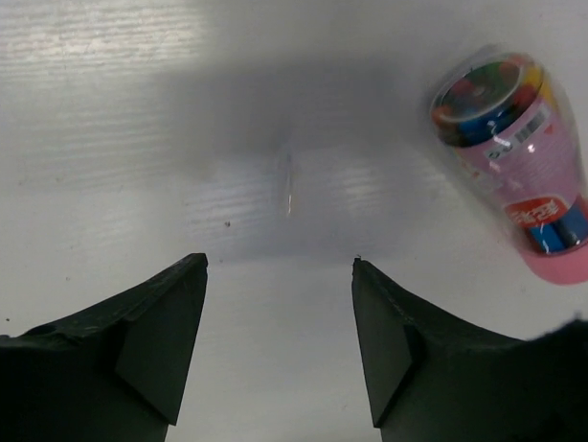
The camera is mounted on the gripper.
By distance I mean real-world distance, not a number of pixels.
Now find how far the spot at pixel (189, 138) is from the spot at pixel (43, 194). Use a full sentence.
Going straight from the spot at pixel (43, 194) to the spot at pixel (189, 138) covers 72mm.
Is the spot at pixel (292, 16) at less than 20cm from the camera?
yes
